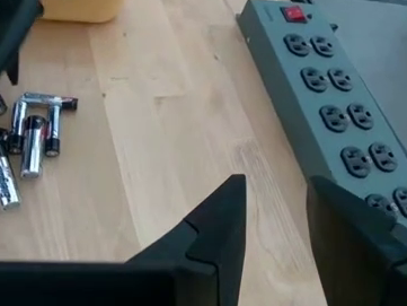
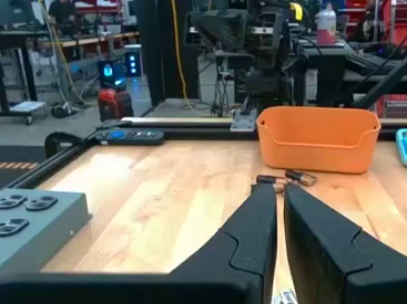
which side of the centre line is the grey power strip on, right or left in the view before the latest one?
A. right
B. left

A

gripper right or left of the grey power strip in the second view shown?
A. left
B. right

B

